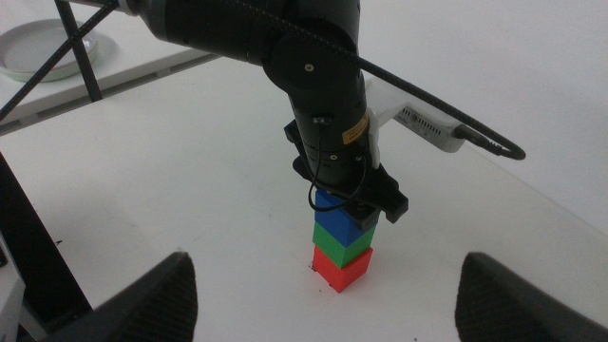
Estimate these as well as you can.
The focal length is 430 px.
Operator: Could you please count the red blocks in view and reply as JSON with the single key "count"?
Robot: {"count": 1}
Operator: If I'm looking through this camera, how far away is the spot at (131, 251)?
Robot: 0.548 m
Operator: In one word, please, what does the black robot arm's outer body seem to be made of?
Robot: Plastic
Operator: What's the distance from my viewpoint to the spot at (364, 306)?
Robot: 0.519 m
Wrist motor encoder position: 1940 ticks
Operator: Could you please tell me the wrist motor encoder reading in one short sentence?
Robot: The wrist motor encoder reads 1940 ticks.
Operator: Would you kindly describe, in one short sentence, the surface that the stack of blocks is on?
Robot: The blocks are stacked on a plain white surface.
